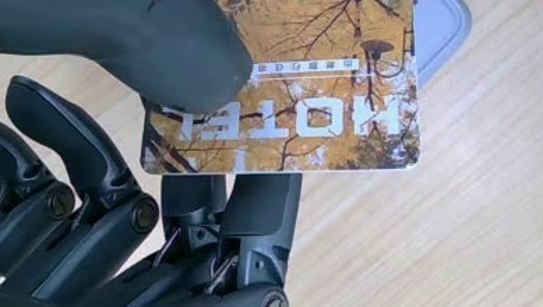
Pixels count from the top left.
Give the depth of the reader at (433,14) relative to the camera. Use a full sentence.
Along the camera's viewing axis, the reader at (433,14) is 288 millimetres out.
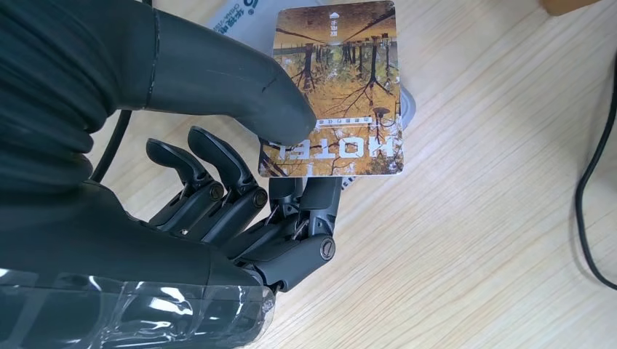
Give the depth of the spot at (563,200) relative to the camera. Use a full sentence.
Along the camera's viewing axis, the spot at (563,200) is 249 millimetres out.
